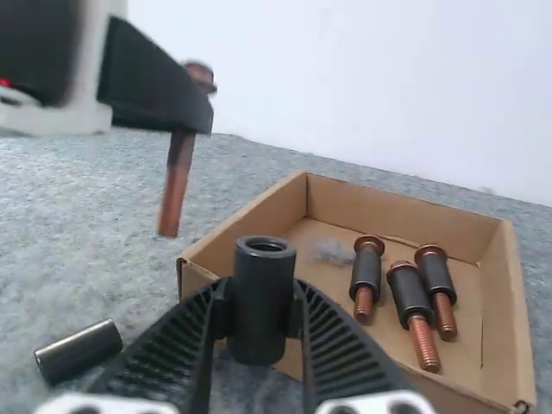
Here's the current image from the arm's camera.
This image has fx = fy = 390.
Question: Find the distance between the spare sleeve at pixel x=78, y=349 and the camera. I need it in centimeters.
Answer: 18.7 centimeters

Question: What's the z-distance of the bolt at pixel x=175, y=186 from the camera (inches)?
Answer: 6.1 inches

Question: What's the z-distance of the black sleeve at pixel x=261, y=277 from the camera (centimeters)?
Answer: 11.3 centimeters

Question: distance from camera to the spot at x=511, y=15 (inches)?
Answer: 13.5 inches

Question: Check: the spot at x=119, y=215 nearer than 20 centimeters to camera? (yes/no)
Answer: no

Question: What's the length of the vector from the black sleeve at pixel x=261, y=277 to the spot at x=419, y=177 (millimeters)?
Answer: 381 millimeters

